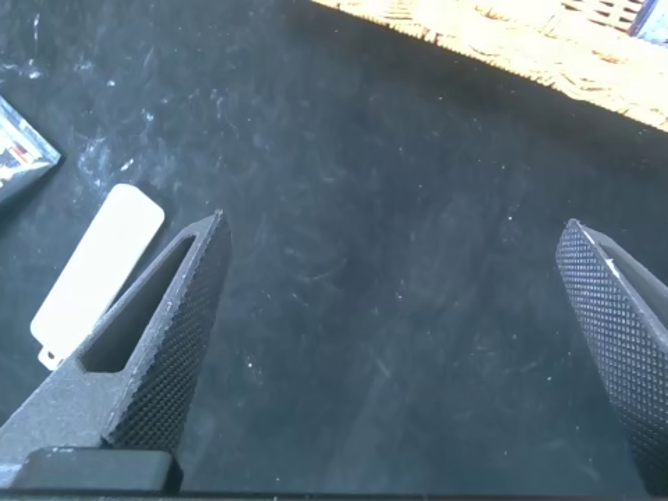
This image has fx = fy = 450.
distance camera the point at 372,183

About 26.8 cm.

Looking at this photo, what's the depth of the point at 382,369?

Close to 26.8 cm.

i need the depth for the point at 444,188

Somewhere near 25.7 cm.

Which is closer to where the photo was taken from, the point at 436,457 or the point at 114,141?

It's the point at 436,457.

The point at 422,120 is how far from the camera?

Around 26.0 cm.

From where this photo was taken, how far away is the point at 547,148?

That's 24.2 cm.

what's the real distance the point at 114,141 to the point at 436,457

Roughly 29.1 cm.

